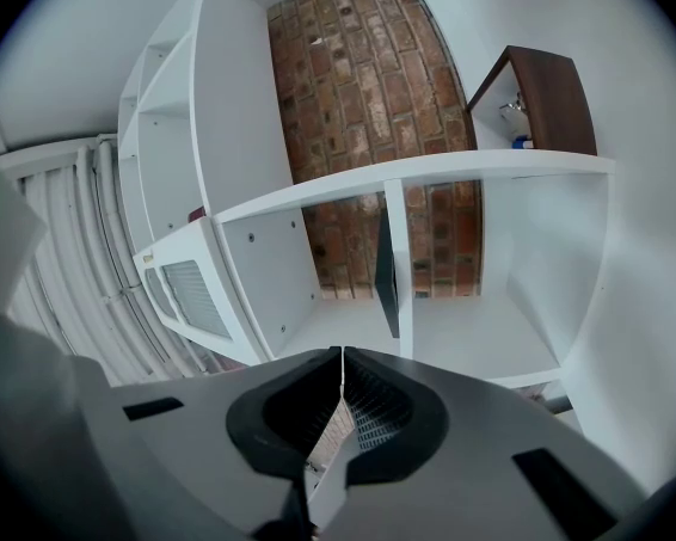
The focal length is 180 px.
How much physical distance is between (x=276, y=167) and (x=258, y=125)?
100mm

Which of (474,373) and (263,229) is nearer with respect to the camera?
(474,373)

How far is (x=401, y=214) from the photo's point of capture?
0.14m

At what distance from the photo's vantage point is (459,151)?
312 mm

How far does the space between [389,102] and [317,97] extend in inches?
7.72

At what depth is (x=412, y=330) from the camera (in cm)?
18.0

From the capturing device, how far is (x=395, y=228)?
0.15 meters

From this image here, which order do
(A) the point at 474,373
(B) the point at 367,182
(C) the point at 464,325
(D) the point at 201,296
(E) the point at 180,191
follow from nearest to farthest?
(B) the point at 367,182 < (A) the point at 474,373 < (C) the point at 464,325 < (D) the point at 201,296 < (E) the point at 180,191

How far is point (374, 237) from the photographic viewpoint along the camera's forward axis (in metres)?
0.47

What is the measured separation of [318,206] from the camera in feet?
1.59

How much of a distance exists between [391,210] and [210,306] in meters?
0.37

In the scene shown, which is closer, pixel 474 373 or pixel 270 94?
pixel 474 373

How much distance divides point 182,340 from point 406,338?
1570 millimetres

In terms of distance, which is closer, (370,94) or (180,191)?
(370,94)

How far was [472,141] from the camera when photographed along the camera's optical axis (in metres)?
0.26

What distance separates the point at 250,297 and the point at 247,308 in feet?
0.07

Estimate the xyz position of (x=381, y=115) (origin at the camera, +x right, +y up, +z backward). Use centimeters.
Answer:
(10.3, 36.8, -33.6)

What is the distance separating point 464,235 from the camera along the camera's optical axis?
0.39 metres

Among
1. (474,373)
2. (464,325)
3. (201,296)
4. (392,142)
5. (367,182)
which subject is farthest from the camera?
(392,142)

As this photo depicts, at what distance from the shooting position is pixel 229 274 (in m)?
0.26

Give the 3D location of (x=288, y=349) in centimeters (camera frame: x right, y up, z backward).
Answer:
(-9.7, -15.6, -33.8)

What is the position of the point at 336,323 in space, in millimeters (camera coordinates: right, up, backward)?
(-4, -117, -395)

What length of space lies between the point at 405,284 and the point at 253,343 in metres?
0.28
